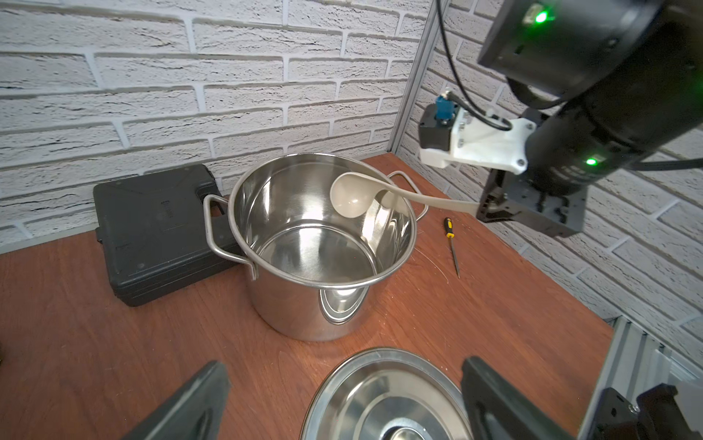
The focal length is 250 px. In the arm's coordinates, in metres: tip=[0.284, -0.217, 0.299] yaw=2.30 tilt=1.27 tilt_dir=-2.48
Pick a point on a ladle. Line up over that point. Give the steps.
Ladle: pixel (348, 194)
Where the gripper would land: below the picture
Error right in the picture: about 0.040 m
Error up in the picture: about 0.329 m
Picture right, in the arm's axes = (cos(yaw), sin(yaw)) = (cos(2.30), sin(2.30)) = (-0.666, 0.746)
Picture up, in the arm's axes = (-sin(yaw), cos(yaw)) = (-0.746, -0.666)
Move = error right * picture right + error up * picture up = 0.040 * (-0.666, 0.746) + 0.329 * (-0.746, -0.666) = (-0.272, -0.189) m
New position = tip + move = (0.284, -0.217) + (-0.272, -0.189) = (0.012, -0.406) m
Distance to move = sqrt((-0.272)^2 + (-0.189)^2) = 0.331 m
Lined up before the move (within 0.02 m)? 0.331 >= 0.02, so no
